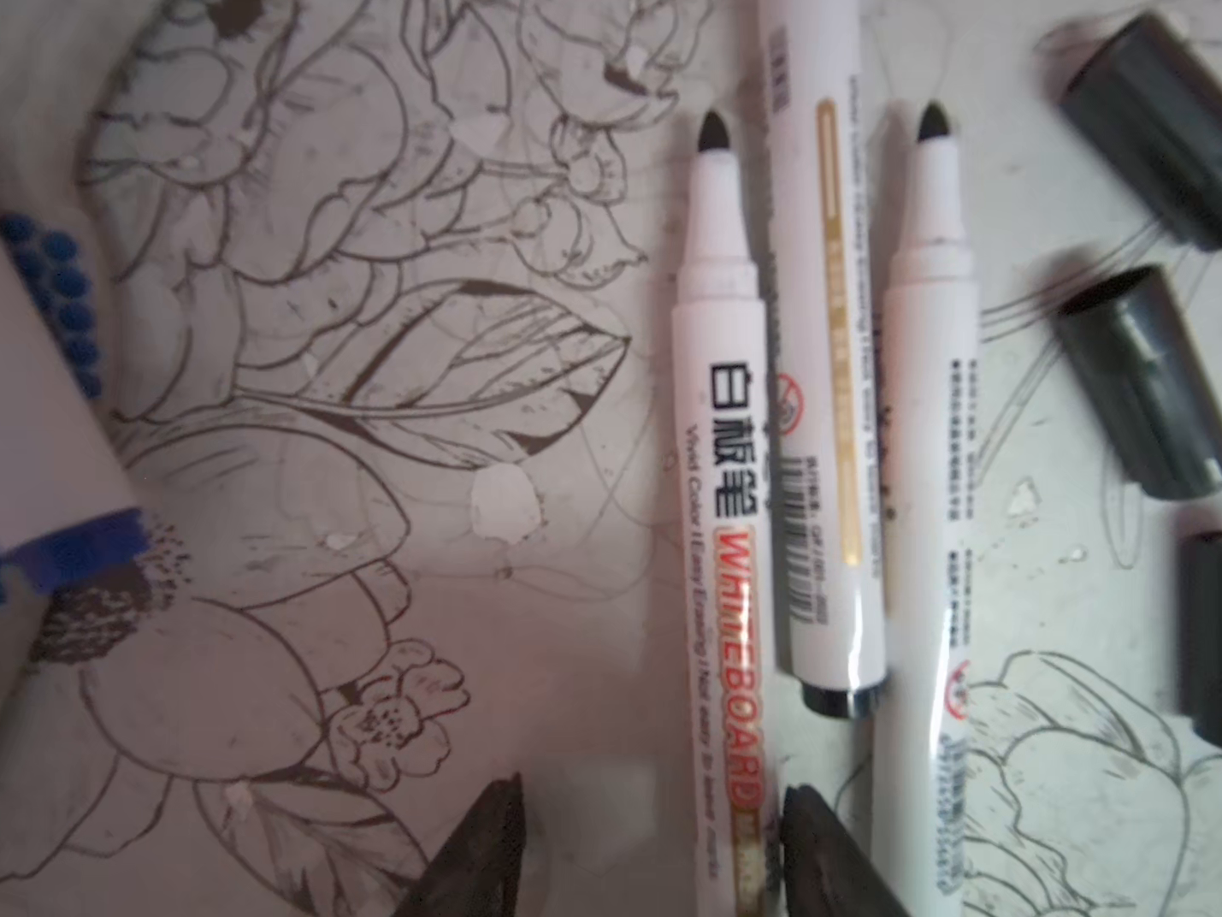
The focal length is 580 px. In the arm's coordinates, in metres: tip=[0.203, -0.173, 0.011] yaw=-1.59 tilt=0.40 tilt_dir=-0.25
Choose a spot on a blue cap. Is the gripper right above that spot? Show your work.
Blue cap: at (59, 559)
Spot straight below the gripper: (642, 801)
Gap right in the image ~ -0.074 m
Gap up in the image ~ 0.045 m
Image right, in the arm's axes = (cos(yaw), sin(yaw)) = (cos(-1.59), sin(-1.59)) = (-0.019, -1.000)
Image up, in the arm's axes = (-sin(yaw), cos(yaw)) = (1.000, -0.019)
Move = gap right * image right + gap up * image up = -0.074 * (-0.019, -1.000) + 0.045 * (1.000, -0.019) = (0.046, 0.073) m
New position = tip + move = (0.203, -0.173) + (0.046, 0.073) = (0.249, -0.100) m
Distance to move = sqrt(0.046**2 + 0.073**2) = 0.086 m
Lined up (within 0.02 m)? 0.086 >= 0.02, so no
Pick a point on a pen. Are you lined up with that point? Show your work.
Pen: at (931, 303)
Spot straight below the gripper: (642, 801)
Gap right in the image ~ 0.041 m
Gap up in the image ~ 0.076 m
Image right, in the arm's axes = (cos(yaw), sin(yaw)) = (cos(-1.59), sin(-1.59)) = (-0.019, -1.000)
Image up, in the arm's axes = (-sin(yaw), cos(yaw)) = (1.000, -0.019)
Move = gap right * image right + gap up * image up = 0.041 * (-0.019, -1.000) + 0.076 * (1.000, -0.019) = (0.075, -0.042) m
New position = tip + move = (0.203, -0.173) + (0.075, -0.042) = (0.278, -0.215) m
Distance to move = sqrt(0.075**2 + (-0.042)**2) = 0.086 m
Lined up (within 0.02 m)? 0.086 >= 0.02, so no
